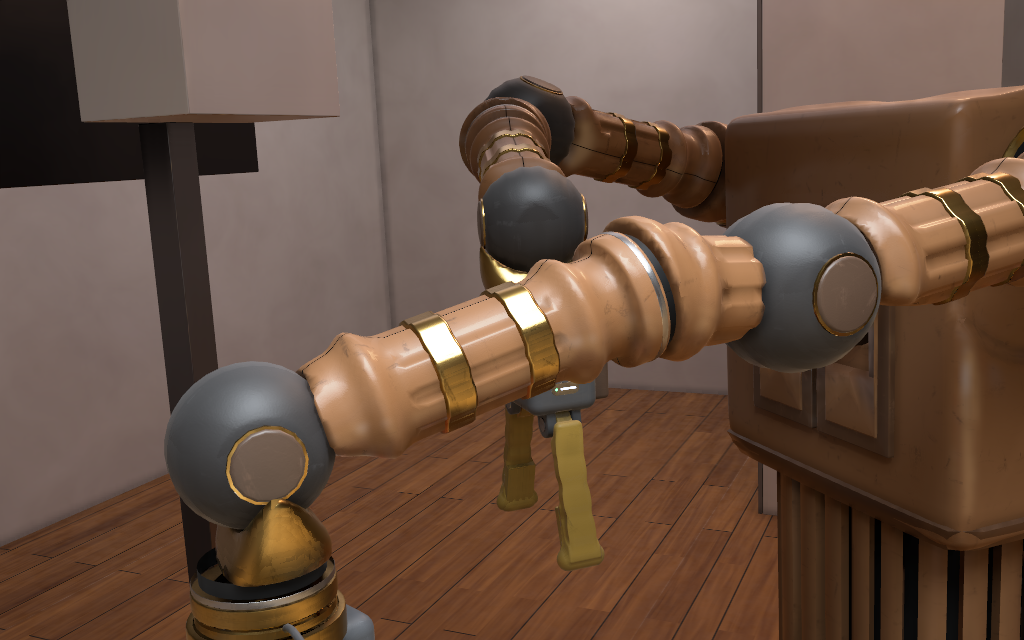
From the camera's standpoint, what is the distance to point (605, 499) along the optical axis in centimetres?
322.6

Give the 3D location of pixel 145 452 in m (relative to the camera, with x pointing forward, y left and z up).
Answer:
(3.605, 1.360, -0.492)

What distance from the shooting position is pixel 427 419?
431 mm

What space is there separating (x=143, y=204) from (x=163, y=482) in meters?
1.030

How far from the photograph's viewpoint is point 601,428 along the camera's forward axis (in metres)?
4.034

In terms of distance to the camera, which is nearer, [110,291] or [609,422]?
[110,291]

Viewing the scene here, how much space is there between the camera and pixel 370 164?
16.158ft

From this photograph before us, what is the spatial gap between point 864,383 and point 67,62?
119.3cm

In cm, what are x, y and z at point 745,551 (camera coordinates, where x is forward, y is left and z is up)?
(277.0, -66.6, -66.0)

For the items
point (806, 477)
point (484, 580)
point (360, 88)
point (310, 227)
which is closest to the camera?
point (806, 477)

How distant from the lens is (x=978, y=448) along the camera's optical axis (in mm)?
738

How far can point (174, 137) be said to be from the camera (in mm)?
1369

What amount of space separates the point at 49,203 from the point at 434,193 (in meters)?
2.070

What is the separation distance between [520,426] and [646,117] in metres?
3.865

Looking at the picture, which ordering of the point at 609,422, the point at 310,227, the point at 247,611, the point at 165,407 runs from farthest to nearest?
the point at 310,227
the point at 609,422
the point at 165,407
the point at 247,611

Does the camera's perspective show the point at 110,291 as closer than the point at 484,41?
Yes

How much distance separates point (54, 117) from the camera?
54.84 inches

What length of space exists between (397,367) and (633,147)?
0.591 metres

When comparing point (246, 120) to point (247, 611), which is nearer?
point (247, 611)

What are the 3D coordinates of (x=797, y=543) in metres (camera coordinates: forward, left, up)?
(0.977, -0.287, -0.225)

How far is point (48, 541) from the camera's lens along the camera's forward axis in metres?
3.089

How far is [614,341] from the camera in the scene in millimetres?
466

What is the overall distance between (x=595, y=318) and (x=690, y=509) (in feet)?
9.097
